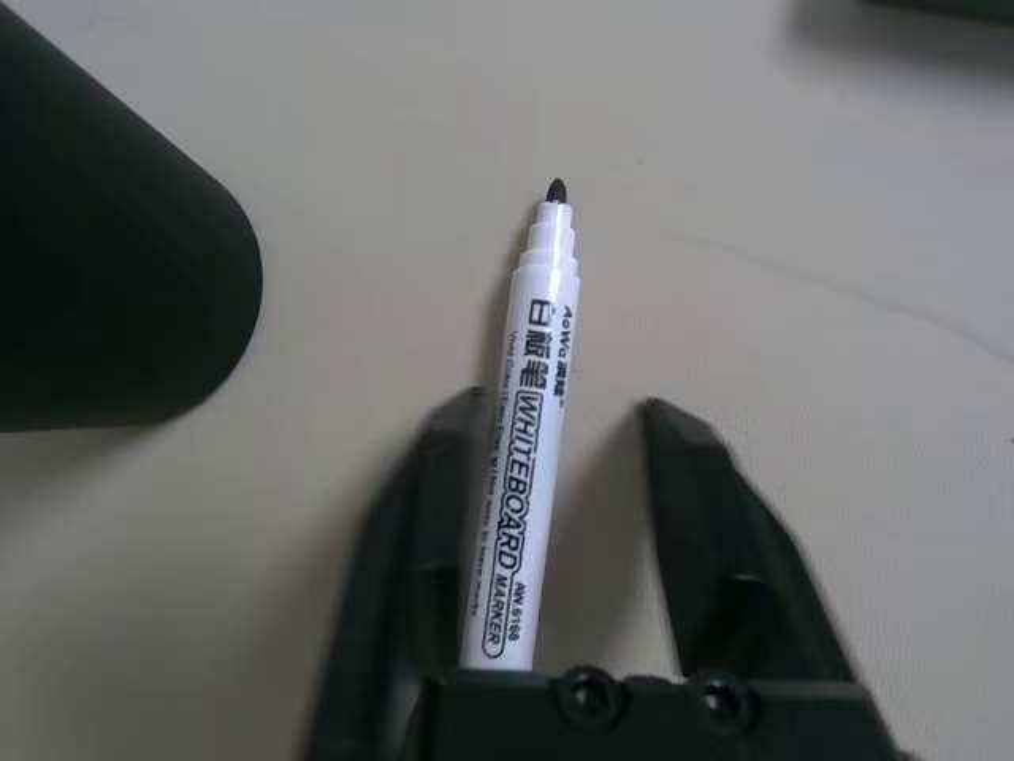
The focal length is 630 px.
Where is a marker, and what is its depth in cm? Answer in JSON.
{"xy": [533, 428], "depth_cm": 12.0}
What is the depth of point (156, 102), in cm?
14.6
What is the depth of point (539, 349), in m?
0.122
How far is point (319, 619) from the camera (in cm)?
13.2
